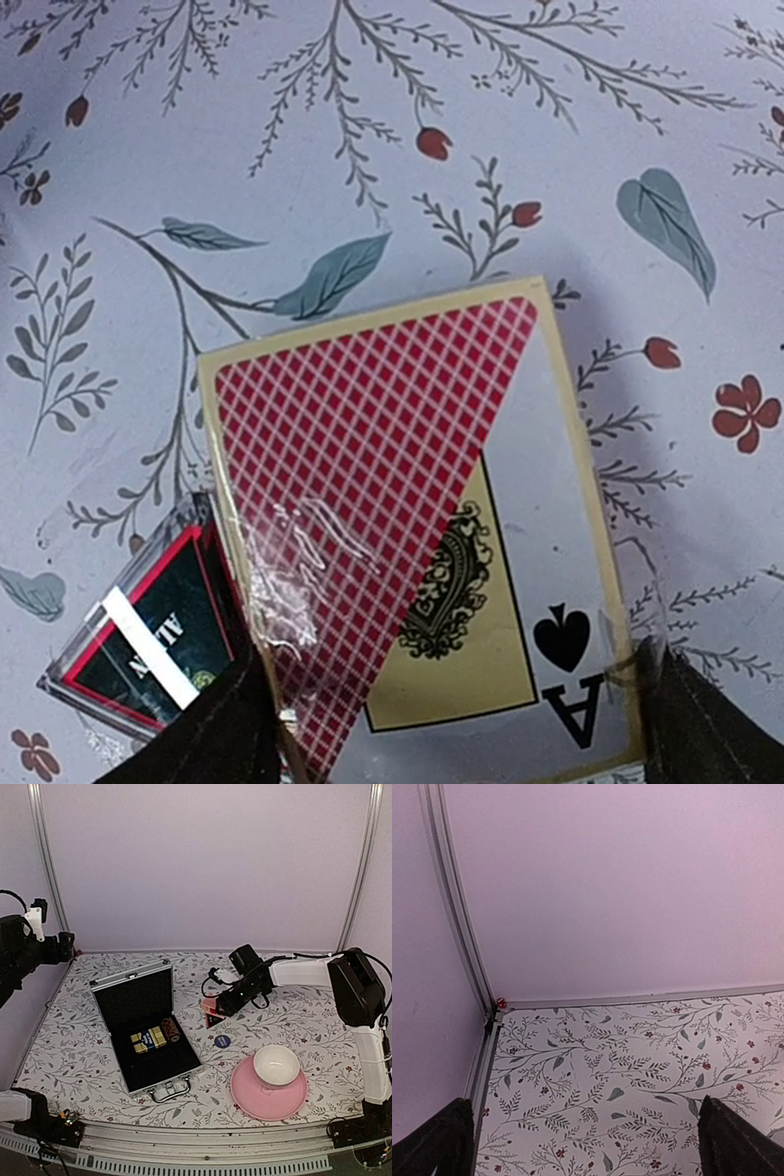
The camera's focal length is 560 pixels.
From fingertips to the red card box at pixel x=413, y=495, what's the distance? Tell me briefly.
The red card box at pixel x=413, y=495 is 3.7 centimetres away.
